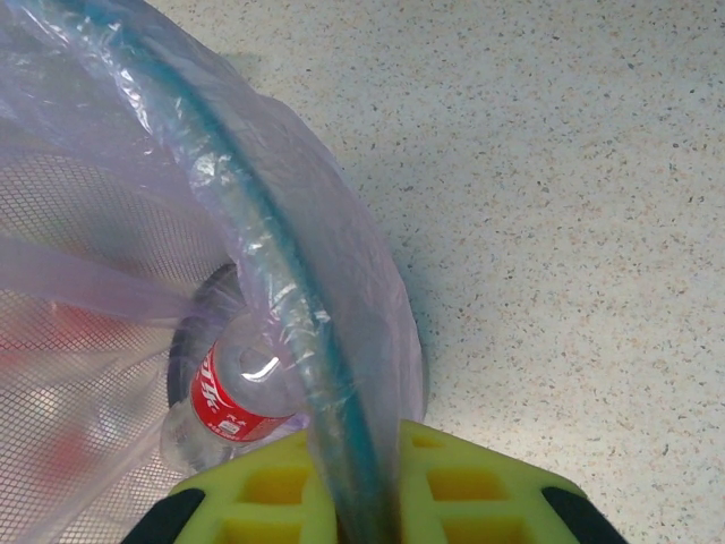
* **closer one (pixel [459, 126], pixel [267, 252]):** pixel [267, 252]
* **distance camera to pixel [324, 25] (cm):** 37.9
* **depth of pixel [451, 314] (cm):** 33.3
* **pixel [466, 260] camera range (cm):** 33.4
* **pixel [451, 314] / pixel [466, 260] distance (cm):** 4.2
* **camera range to pixel [704, 211] (cm):** 29.8
